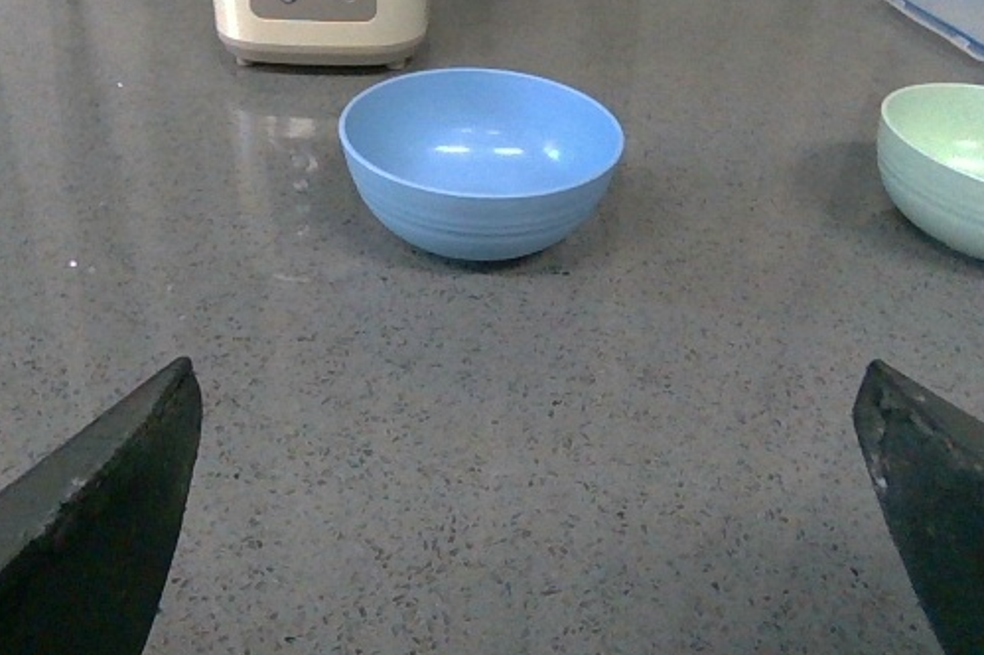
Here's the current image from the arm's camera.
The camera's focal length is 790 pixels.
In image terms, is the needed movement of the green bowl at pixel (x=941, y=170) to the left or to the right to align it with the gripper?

left

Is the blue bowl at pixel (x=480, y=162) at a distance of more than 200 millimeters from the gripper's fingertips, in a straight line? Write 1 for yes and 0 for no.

1

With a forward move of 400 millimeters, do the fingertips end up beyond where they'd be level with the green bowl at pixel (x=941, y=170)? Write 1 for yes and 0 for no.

1

